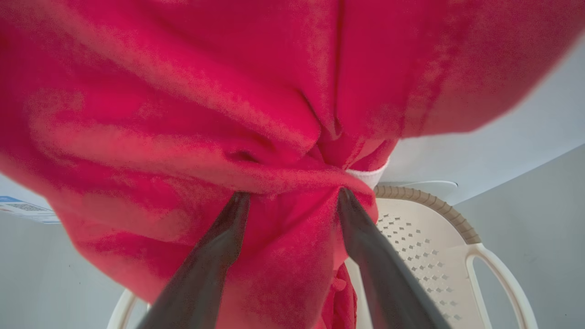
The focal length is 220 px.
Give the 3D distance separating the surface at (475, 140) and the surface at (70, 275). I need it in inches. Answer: 19.3 in.
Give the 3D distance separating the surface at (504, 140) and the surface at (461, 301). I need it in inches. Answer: 5.1 in.
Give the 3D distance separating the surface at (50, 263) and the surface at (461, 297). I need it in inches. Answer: 19.3 in.
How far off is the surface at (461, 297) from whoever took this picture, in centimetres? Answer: 17.2 cm.
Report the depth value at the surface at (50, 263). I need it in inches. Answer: 11.6 in.
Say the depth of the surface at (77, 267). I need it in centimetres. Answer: 29.5 cm.
